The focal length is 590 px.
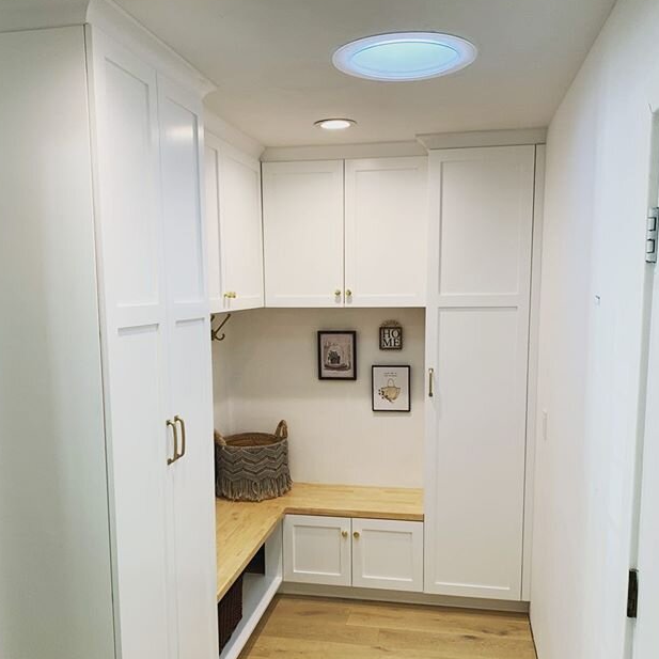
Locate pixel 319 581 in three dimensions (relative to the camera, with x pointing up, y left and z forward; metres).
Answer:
(-1.36, 0.05, 3.17)

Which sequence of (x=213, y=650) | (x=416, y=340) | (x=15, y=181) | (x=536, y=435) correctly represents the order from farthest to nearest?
(x=416, y=340), (x=536, y=435), (x=213, y=650), (x=15, y=181)

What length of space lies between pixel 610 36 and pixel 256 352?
252 cm

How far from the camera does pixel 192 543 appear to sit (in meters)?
1.98

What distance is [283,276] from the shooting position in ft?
10.3

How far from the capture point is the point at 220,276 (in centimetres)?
253

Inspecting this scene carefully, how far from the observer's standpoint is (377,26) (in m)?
1.54

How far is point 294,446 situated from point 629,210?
2.61 m

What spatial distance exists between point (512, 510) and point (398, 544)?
606 millimetres

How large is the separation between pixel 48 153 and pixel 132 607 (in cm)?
121

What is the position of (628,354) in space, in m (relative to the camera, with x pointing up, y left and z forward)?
(-0.05, -0.65, 1.26)

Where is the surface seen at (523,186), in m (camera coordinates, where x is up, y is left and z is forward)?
(0.68, -0.92, 2.77)

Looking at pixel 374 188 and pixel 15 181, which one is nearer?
pixel 15 181

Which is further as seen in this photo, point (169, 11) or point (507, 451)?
point (507, 451)

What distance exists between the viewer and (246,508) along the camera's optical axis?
3.09 meters

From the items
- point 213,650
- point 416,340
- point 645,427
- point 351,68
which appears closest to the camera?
point 645,427

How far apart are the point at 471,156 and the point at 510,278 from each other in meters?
0.61

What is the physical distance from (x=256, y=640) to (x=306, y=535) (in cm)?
55

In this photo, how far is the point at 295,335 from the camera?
11.5 feet

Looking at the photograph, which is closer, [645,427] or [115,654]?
[645,427]

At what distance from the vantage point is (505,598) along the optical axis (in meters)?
2.96

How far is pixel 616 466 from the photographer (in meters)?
1.34

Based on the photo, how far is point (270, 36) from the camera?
1600 mm
